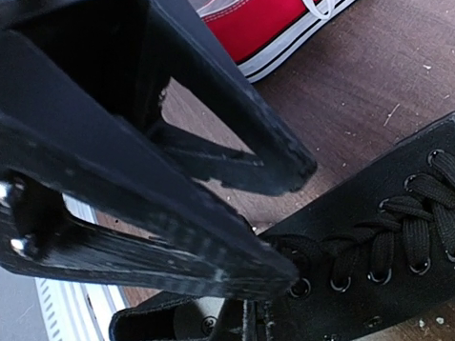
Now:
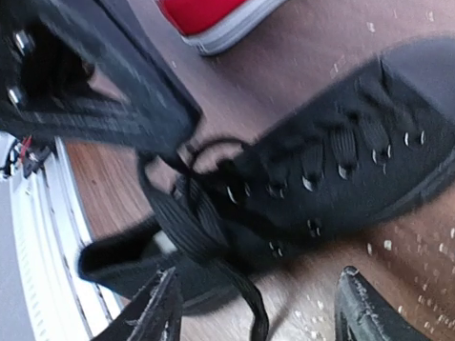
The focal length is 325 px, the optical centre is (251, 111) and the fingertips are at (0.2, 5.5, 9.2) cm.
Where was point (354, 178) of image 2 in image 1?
[424, 275]
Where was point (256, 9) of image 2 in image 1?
[296, 34]
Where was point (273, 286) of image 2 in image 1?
out of view
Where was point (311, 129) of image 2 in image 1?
[379, 211]
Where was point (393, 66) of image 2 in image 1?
out of view
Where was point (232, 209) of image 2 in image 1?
[290, 302]
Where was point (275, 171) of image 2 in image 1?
[338, 263]
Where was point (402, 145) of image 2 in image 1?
out of view
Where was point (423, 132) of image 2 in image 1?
out of view
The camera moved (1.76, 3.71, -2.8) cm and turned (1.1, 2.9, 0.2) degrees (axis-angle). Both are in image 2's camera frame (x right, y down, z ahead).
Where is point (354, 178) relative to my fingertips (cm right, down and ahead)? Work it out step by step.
Match in image 1: (424, 275)
Lens distortion: too large to triangulate
Depth by eye ≈ 13.2 cm
Right of the camera ≈ 4.4 cm
Down from the camera ≈ 2.9 cm
Offset = (right, down, depth) − fingertips = (4.4, 2.9, 13.2) − (0.2, 5.5, 9.2) = (4.2, -2.6, 4.0) cm
Is that point where the fingertips would close? no
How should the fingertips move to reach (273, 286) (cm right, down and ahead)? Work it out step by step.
Match in image 1: out of view, so can't triangulate
Depth by eye ≈ 16.7 cm
Right of the camera ≈ 1.3 cm
Down from the camera ≈ 10.0 cm
Offset = (right, down, depth) − fingertips = (1.3, 10.0, 16.7) − (0.2, 5.5, 9.2) = (1.1, 4.5, 7.5) cm
Is that point where the fingertips would close? no
